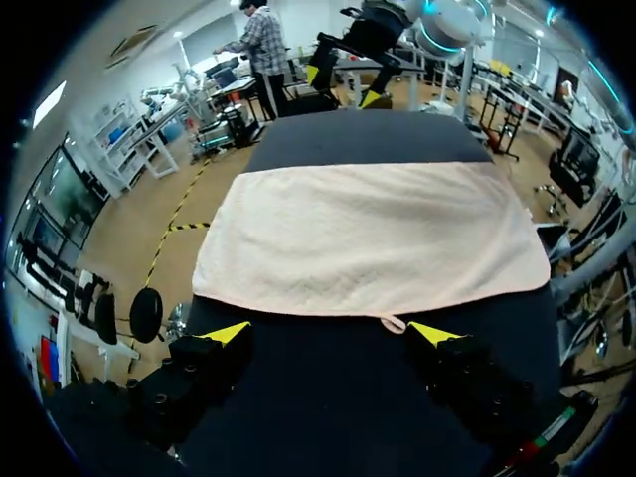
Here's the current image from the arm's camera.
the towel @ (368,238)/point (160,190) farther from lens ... point (160,190)
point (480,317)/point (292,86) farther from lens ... point (292,86)
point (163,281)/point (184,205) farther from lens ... point (184,205)
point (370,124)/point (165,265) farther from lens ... point (165,265)
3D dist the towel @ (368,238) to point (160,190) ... 2.64 meters
